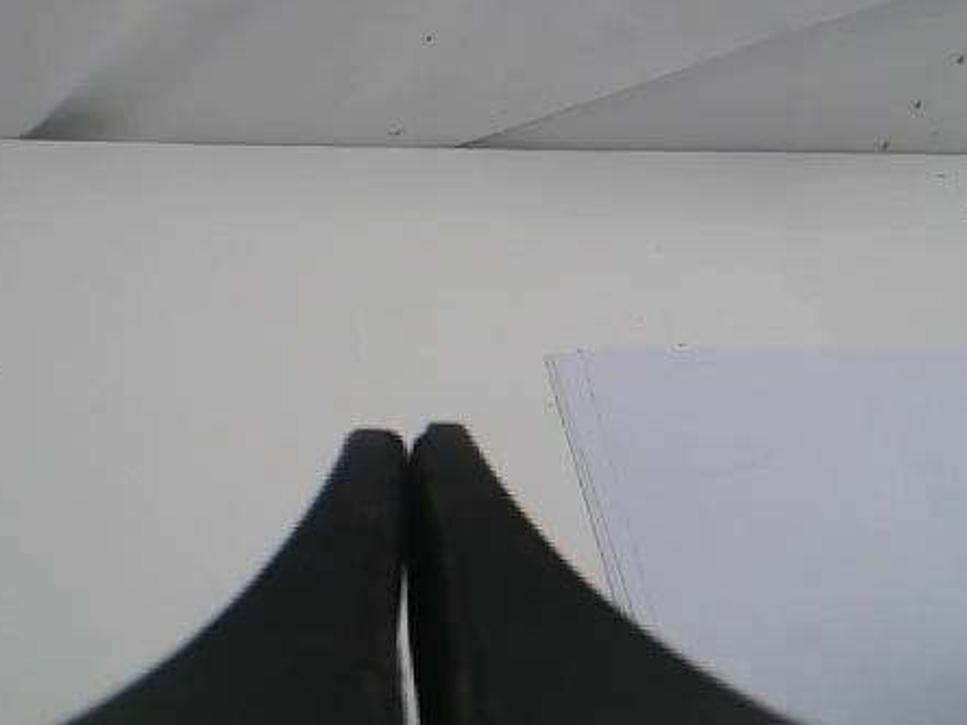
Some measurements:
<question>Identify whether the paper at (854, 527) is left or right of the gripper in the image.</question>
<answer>right</answer>
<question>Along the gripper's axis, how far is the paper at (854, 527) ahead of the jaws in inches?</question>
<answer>9.7</answer>
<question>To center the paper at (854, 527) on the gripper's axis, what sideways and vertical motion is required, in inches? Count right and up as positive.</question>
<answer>(6.7, -6.5)</answer>
